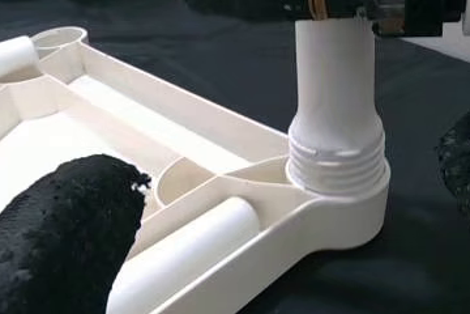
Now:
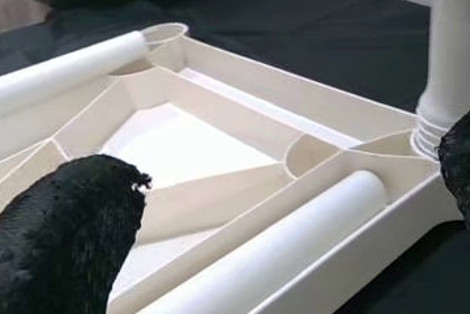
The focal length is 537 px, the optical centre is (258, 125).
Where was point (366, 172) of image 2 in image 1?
[239, 199]
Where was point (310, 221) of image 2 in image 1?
[177, 251]
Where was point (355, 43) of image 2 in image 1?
[265, 55]
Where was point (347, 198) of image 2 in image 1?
[220, 225]
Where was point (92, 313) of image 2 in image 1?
on the gripper
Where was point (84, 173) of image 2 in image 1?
on the gripper
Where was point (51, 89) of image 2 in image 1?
out of view
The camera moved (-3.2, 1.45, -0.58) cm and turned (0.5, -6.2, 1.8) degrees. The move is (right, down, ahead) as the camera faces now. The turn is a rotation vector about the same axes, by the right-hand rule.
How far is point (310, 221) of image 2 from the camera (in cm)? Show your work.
Same point in image 1: (177, 251)
Lens distortion: small
With the camera's turn undone = (177, 251) rotated by (-0.5, 6.2, -1.8) degrees = (240, 256)
Disparity in x = 240 - 310 = -70 px
Pixels from centre = 240 - 258 = -18 px
Depth = (focal length * move right - pixels from centre * move ahead) / disparity = (537 * (-3.2) - (-18) * (-0.58)) / (-70) = (-1718.4 - 10.44) / (-70) = -1728.84 / (-70) = 24.7 cm
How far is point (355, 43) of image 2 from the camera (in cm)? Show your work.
Same point in image 1: (265, 55)
Lens distortion: small
With the camera's turn undone = (265, 55) rotated by (-0.5, 6.2, -1.8) degrees = (321, 58)
Disparity in x = 321 - 355 = -34 px
Pixels from centre = 321 - 258 = 63 px
Depth = (focal length * move right - pixels from centre * move ahead) / disparity = (537 * (-3.2) - 63 * (-0.58)) / (-34) = (-1718.4 - (-36.54)) / (-34) = -1681.86 / (-34) = 49.5 cm
